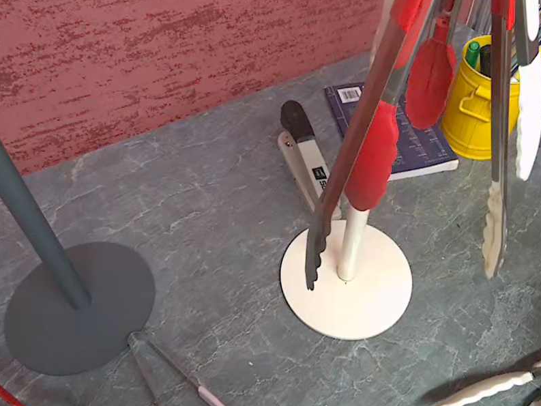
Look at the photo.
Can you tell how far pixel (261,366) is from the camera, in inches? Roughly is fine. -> Depth: 17 inches.
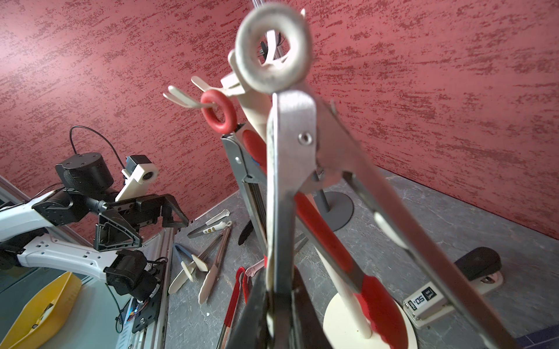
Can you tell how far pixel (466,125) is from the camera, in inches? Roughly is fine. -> Depth: 13 inches.
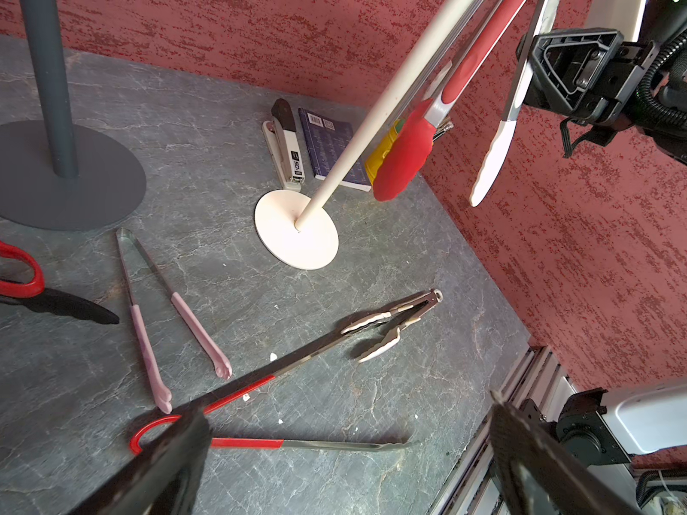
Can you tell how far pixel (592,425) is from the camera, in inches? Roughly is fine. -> Depth: 14 inches.
